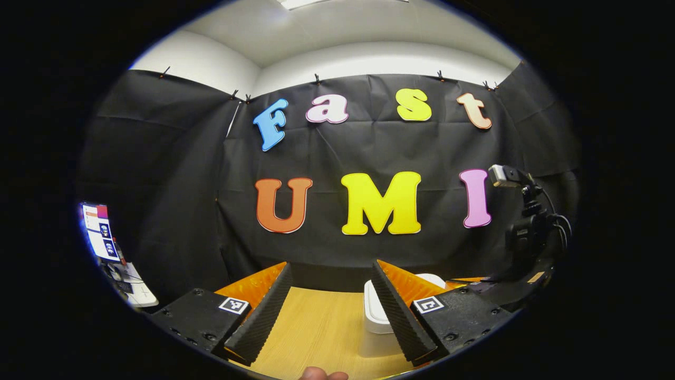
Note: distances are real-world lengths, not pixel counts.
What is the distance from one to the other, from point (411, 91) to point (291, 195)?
0.955 m

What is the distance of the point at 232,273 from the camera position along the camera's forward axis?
0.808m

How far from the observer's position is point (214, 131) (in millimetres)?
749

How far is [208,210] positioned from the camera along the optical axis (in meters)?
0.745

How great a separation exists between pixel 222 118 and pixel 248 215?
71.1 centimetres

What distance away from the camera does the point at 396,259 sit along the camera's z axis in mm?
711

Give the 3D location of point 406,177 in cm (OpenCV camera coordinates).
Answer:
(31.1, -8.0, 72.9)

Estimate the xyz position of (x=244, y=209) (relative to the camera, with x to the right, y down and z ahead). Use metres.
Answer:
(-0.531, 0.104, 0.850)

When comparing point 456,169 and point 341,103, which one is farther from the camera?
point 341,103

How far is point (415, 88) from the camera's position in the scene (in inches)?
30.14

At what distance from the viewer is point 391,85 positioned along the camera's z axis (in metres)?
0.780

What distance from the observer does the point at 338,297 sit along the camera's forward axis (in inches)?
22.93

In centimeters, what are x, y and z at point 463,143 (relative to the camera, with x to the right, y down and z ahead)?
(61.1, -27.3, 63.0)

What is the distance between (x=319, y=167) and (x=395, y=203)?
40.5 cm

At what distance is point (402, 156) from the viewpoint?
75.3 centimetres

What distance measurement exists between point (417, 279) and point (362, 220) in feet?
2.170

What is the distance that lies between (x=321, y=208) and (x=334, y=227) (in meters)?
0.122

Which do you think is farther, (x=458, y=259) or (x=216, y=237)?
(x=216, y=237)

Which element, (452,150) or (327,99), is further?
(327,99)

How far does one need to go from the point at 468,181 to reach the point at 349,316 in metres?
0.803

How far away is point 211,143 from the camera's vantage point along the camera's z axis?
29.26 inches
